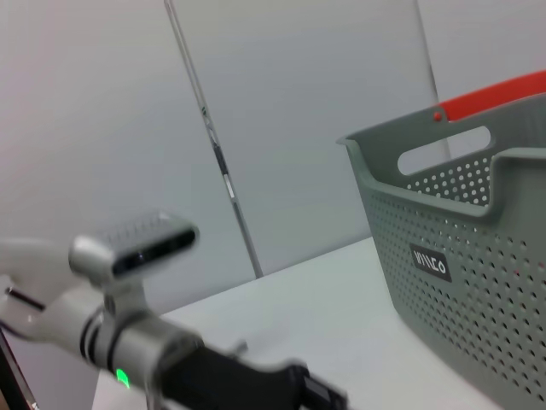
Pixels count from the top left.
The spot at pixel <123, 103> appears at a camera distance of 72.9 cm.
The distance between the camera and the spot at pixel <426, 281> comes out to 41.2 cm.
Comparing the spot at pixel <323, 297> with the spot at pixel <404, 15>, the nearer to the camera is the spot at pixel <323, 297>.
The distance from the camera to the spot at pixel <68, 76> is 70.9 cm.
